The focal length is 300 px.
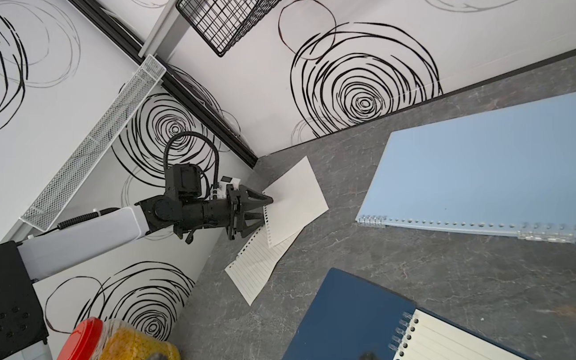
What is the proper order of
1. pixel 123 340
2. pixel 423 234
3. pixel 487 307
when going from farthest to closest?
pixel 123 340, pixel 423 234, pixel 487 307

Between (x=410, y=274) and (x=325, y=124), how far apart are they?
0.450m

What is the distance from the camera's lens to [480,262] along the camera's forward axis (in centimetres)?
34.8

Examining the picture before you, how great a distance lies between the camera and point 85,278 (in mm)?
644

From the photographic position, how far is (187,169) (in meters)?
0.595

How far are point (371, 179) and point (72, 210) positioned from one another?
2.157 feet

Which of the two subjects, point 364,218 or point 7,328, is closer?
point 7,328

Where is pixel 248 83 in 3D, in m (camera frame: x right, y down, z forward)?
(-0.107, -0.231, 0.780)

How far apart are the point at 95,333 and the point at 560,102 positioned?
76.2cm

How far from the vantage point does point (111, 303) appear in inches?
26.47

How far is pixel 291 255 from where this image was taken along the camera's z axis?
56.3cm

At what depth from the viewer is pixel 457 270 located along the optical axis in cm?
35.8

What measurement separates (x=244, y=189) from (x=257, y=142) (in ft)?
1.107

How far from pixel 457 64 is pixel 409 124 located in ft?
0.373

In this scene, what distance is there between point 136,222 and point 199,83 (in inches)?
19.61

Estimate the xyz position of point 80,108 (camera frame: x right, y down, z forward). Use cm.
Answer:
(-50.2, -16.0, 68.3)

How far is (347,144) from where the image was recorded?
2.148 ft

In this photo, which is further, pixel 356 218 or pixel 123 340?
pixel 123 340

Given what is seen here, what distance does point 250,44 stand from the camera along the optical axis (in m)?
0.685

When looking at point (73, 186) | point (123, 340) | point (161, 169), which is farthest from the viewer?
point (161, 169)

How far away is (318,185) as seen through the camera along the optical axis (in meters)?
0.634

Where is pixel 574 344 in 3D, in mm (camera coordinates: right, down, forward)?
(236, 128, 264)
